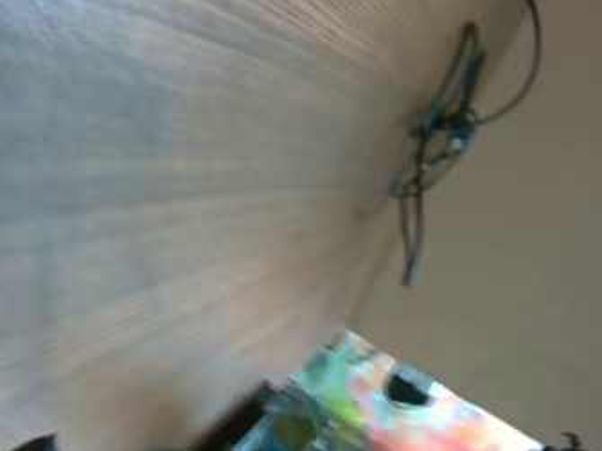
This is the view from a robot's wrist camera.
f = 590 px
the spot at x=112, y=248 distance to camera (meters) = 0.22
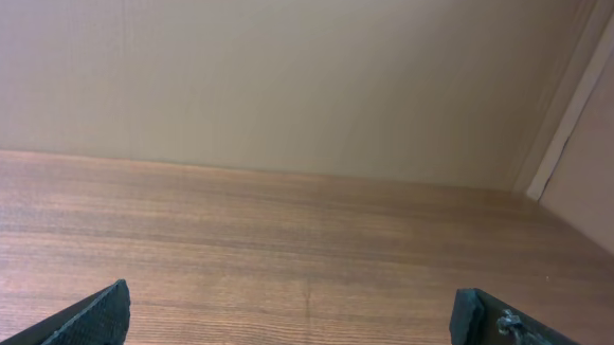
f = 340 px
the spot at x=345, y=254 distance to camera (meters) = 0.43
